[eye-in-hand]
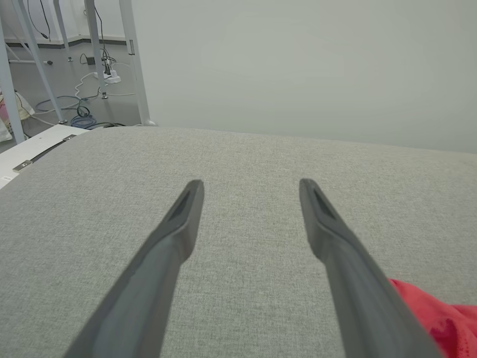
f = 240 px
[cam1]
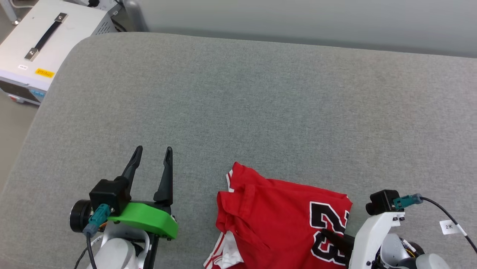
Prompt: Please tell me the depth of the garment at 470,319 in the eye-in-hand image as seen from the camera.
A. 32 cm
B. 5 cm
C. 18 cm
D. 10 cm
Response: C

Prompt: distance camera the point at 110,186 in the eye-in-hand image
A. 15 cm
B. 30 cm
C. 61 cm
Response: B

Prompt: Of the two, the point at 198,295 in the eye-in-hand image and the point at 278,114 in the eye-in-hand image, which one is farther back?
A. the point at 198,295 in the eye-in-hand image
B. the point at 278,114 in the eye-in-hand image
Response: B

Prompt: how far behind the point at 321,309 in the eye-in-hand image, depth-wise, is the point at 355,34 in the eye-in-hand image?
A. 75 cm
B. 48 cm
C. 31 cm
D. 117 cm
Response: C

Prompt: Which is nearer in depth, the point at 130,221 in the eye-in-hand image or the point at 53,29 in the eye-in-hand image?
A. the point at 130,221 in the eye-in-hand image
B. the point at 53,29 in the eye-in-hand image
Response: A

